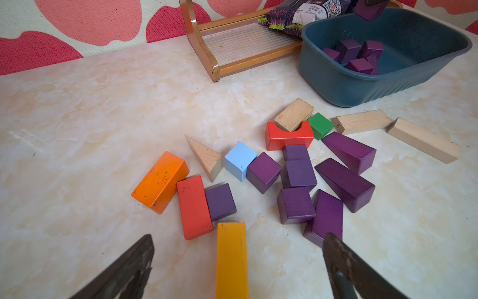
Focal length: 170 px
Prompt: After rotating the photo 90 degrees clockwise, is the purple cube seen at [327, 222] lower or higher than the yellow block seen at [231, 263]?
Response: Lower.

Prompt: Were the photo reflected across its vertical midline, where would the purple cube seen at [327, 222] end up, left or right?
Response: Left.

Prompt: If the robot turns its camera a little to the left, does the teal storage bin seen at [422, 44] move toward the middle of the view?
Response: No.

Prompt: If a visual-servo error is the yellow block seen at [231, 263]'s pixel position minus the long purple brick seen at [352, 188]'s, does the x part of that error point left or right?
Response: Left.

